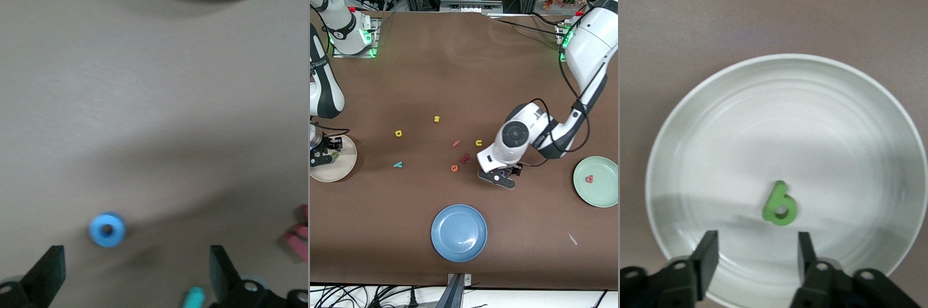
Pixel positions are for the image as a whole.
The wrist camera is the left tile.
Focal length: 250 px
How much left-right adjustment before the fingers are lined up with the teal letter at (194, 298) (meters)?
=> 0.042 to the right
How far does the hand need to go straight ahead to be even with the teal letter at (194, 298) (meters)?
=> 0.023
